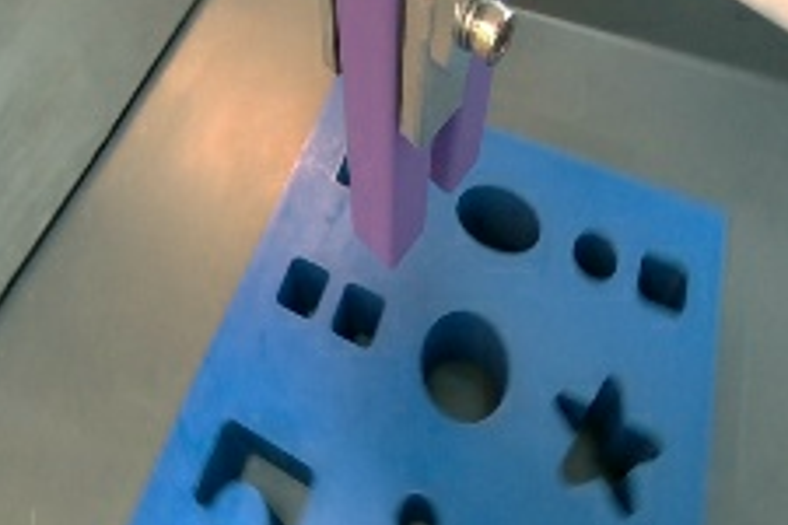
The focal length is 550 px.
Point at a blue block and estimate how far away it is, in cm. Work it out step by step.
Location: (502, 428)
Edges: (207, 359), (710, 396)
Span in the image = √((710 − 207)² + (396 − 359)²) = 504 px
Actual span ≈ 23.7 cm
Depth = focal length × actual span ÷ span in the image = 550 × 23.7 ÷ 504 = 25.9 cm
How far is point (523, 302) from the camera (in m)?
0.27
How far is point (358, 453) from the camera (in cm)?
24.9
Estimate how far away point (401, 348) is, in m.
0.27
